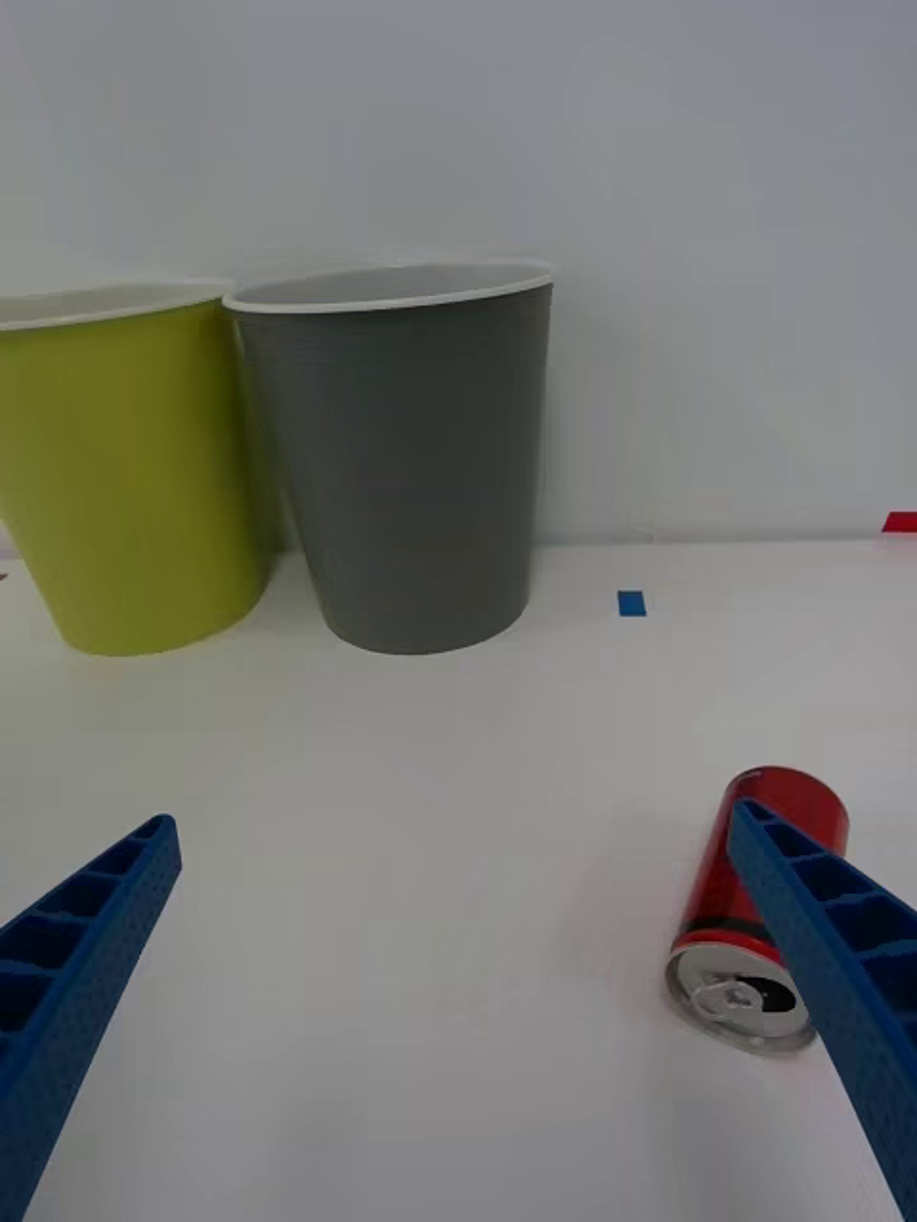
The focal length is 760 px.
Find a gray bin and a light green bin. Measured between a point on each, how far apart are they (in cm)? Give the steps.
Gray bin: at (404, 459), depth ~ 43.0 cm
Light green bin: at (121, 468), depth ~ 46.2 cm
Offset in the image plane ~ 17.7 cm
Depth offset = 46.2 - 43.0 = 3.2 cm
Total distance = sqrt(offset in the image plane**2 + depth offset**2) = sqrt(17.7**2 + 3.2**2) = 18.0 cm
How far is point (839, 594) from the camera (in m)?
0.548
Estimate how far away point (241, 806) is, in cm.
39.6
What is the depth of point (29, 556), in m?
0.505
